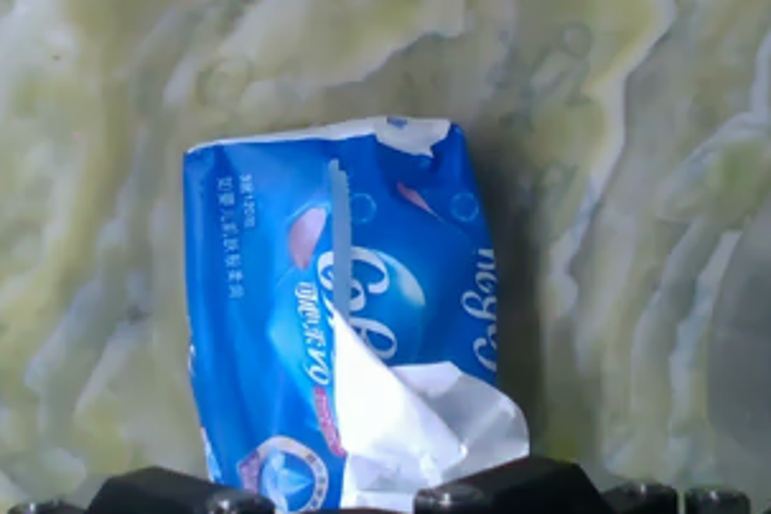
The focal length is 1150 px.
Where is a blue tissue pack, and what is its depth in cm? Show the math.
Location: (268, 204)
Endpoints: (192, 336), (494, 292)
Apparent span = √((494 - 192)² + (336 - 292)²) = 305 px
Physical span ≈ 10.6 cm
Depth = focal length × physical span / apparent span = 1150 × 10.6 / 305 = 40.0 cm
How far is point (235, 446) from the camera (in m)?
0.393
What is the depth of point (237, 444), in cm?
39.3
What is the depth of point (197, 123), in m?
0.421
